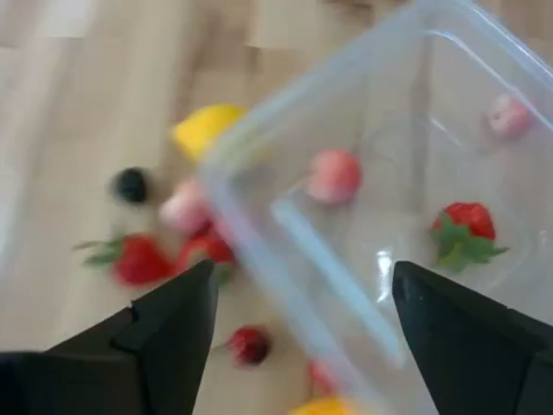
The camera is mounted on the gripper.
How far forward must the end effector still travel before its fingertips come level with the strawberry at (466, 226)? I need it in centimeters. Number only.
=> 9.1
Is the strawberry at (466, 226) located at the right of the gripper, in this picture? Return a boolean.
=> true
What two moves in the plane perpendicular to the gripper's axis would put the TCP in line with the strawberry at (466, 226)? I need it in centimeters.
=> right by 9.5 / down by 2.2
